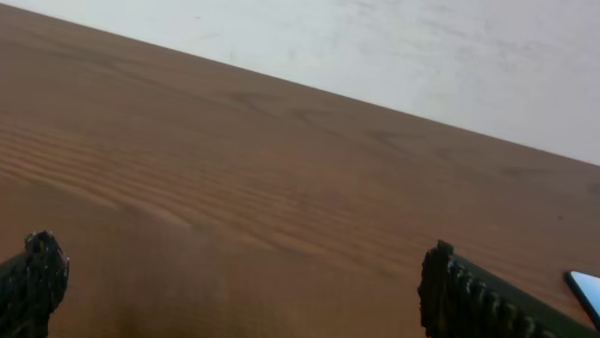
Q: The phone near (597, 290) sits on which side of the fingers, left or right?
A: Pretty sure it's right.
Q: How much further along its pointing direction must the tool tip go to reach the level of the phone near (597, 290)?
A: About 190 mm along the axis.
